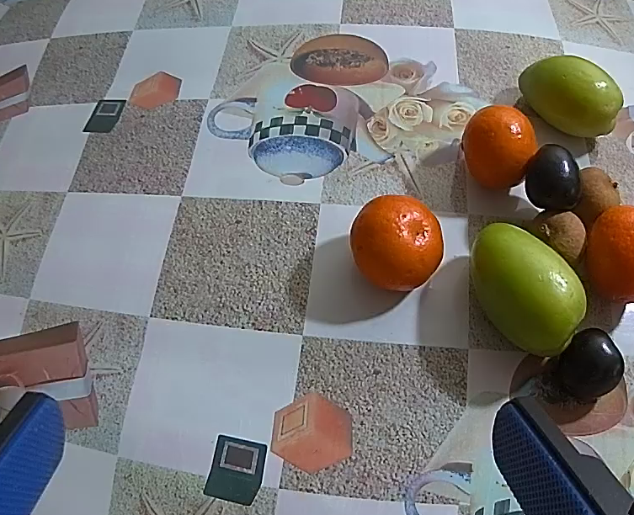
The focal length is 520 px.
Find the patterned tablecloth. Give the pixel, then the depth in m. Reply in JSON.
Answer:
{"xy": [114, 234], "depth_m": 0.239}

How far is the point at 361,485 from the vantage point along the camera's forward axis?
0.180m

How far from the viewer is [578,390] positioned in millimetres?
179

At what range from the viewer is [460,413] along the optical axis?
0.191 metres

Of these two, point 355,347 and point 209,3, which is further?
point 209,3

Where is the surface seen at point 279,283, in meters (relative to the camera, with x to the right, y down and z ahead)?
(-0.016, 0.011, 0.221)

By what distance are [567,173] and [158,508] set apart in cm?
21.4

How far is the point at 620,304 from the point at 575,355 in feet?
0.155

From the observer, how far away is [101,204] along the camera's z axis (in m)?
0.248

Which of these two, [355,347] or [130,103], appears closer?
[355,347]

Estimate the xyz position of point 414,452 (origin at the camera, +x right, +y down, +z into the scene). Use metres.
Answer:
(0.038, 0.074, 0.185)

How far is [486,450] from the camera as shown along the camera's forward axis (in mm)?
182

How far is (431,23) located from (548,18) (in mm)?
80

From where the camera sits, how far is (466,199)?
0.233 metres

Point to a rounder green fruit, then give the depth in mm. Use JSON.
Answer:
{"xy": [571, 95], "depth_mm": 218}

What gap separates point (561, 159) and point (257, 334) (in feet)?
0.484

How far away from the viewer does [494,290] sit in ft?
0.610

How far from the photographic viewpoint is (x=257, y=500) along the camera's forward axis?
0.180 meters

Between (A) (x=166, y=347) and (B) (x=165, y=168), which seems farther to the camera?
(B) (x=165, y=168)

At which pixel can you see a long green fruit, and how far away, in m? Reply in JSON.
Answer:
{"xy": [527, 289], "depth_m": 0.178}
